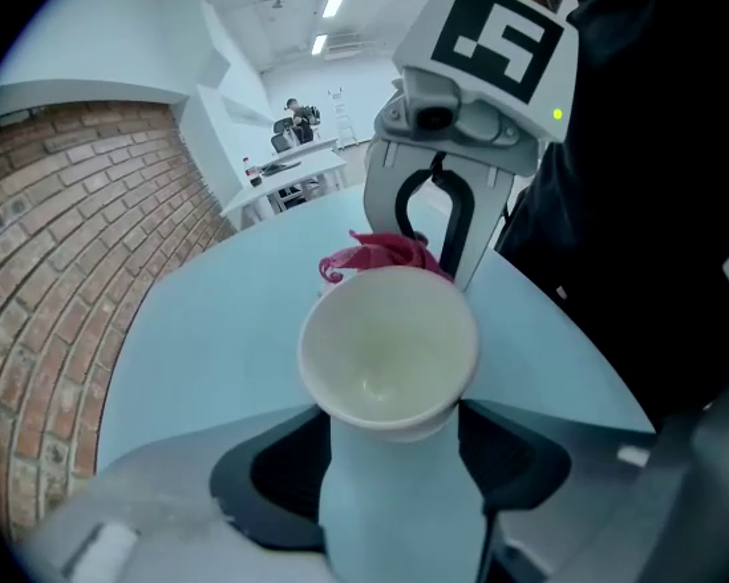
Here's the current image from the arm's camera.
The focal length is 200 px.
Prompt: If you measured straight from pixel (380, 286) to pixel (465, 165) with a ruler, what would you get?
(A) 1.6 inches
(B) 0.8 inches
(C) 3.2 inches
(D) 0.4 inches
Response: (C) 3.2 inches

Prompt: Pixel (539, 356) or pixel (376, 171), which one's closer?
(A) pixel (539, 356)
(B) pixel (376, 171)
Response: (B) pixel (376, 171)

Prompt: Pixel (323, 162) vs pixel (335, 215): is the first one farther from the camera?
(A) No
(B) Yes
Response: (B) Yes

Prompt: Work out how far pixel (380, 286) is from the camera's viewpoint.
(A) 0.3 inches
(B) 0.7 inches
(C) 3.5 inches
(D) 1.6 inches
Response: (C) 3.5 inches

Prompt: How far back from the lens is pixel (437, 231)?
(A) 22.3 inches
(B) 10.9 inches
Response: (B) 10.9 inches

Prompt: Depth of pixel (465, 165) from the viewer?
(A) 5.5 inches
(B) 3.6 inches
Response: (B) 3.6 inches

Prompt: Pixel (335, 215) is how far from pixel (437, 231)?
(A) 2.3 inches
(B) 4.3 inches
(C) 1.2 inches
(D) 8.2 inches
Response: (D) 8.2 inches

